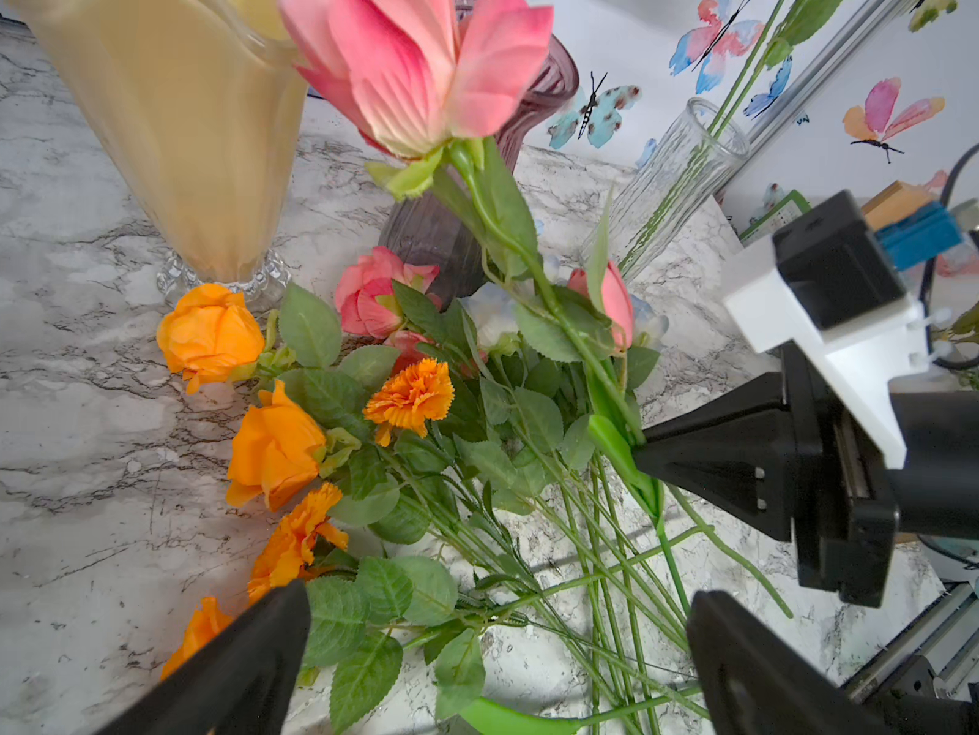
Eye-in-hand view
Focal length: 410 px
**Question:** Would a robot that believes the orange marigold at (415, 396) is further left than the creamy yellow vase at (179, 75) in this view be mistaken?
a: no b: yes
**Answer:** b

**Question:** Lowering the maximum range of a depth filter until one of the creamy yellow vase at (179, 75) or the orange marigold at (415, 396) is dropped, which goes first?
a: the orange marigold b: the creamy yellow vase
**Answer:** a

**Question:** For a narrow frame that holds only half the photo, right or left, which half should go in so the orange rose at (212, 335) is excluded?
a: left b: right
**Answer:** b

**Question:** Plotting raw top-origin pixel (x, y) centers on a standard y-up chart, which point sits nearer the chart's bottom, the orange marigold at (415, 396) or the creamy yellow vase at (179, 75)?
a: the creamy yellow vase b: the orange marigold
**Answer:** a

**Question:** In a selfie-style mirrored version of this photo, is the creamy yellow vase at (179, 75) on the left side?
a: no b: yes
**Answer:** a

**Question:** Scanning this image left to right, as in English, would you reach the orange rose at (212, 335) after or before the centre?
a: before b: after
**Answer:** a

